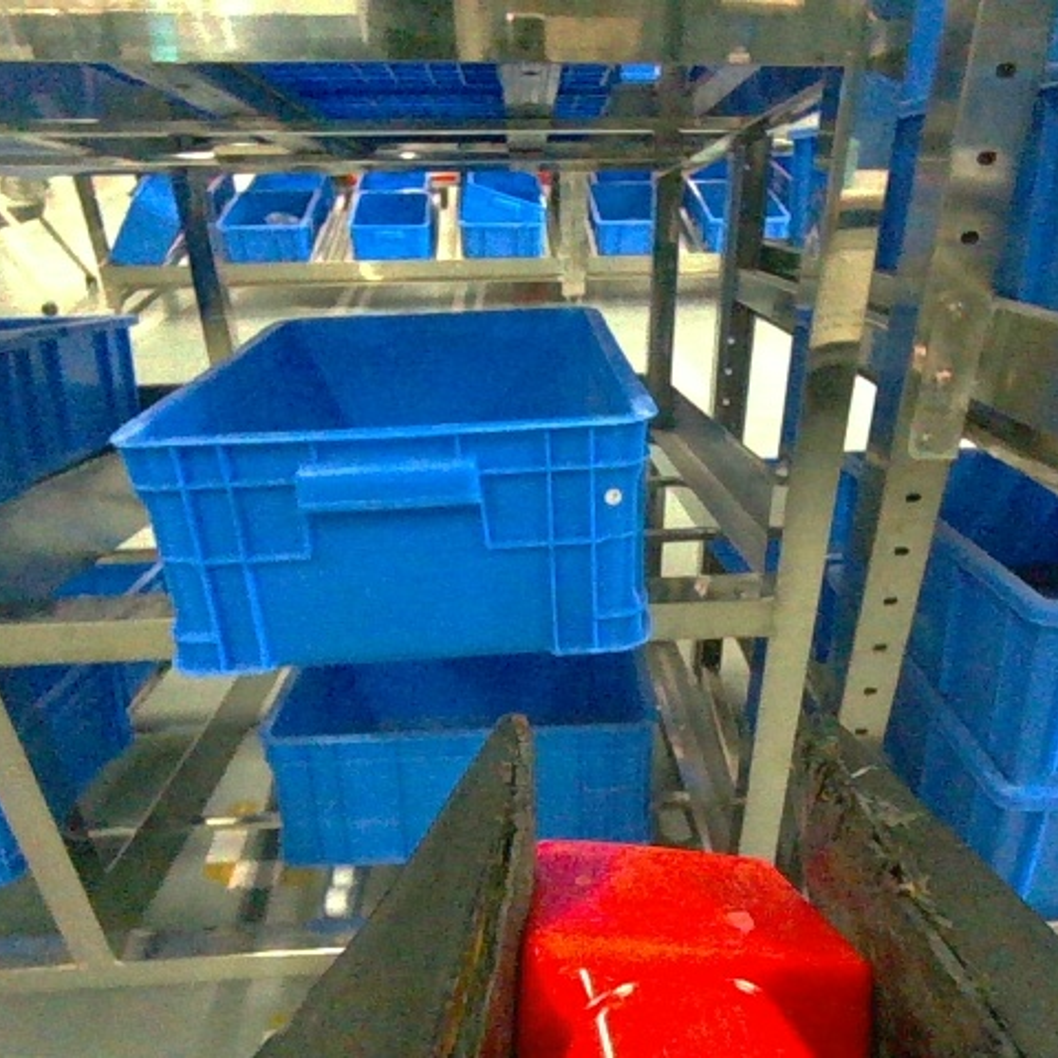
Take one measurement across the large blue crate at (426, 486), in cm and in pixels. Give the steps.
Actual size ≈ 29.8 cm
Endpoints: (145, 501), (642, 475)
Size in pixels = √((642 − 145)² + (501 − 475)²) = 498 px
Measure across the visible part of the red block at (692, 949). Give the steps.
Actual size ≈ 3.0 cm
Endpoints: (523, 949), (851, 949)
Size in pixels = 851 − 523 = 328 px
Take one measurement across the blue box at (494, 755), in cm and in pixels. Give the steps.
Actual size ≈ 39.6 cm
Endpoints: (274, 770), (650, 746)
Size in pixels = √((650 − 274)² + (770 − 746)²) = 377 px
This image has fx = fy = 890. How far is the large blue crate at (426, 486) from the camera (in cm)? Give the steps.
Depth = focal length × actual size ÷ size in pixels = 890 × 29.8 ÷ 498 = 53.3 cm
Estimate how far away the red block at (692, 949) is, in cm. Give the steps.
Depth = focal length × actual size ÷ size in pixels = 890 × 3.0 ÷ 328 = 8.1 cm
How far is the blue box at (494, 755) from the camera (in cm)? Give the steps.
Depth = focal length × actual size ÷ size in pixels = 890 × 39.6 ÷ 377 = 93.5 cm
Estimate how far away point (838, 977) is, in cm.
7.9
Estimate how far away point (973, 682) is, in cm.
78.7
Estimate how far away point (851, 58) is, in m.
0.502
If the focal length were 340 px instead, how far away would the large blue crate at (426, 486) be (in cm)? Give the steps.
Depth = focal length × actual size ÷ size in pixels = 340 × 29.8 ÷ 498 = 20.3 cm
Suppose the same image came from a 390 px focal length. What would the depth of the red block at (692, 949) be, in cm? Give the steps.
Depth = focal length × actual size ÷ size in pixels = 390 × 3.0 ÷ 328 = 3.6 cm
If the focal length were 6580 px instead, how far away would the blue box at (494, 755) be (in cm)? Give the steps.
Depth = focal length × actual size ÷ size in pixels = 6580 × 39.6 ÷ 377 = 691.2 cm
